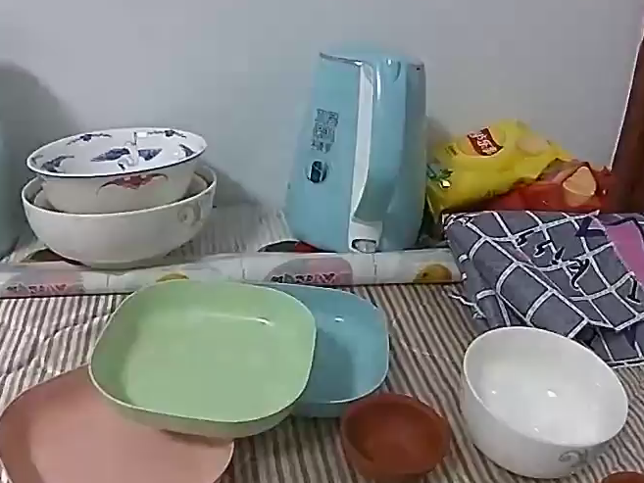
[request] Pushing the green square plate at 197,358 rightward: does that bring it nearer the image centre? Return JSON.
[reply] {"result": "yes"}
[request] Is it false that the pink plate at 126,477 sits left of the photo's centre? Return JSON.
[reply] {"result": "no"}
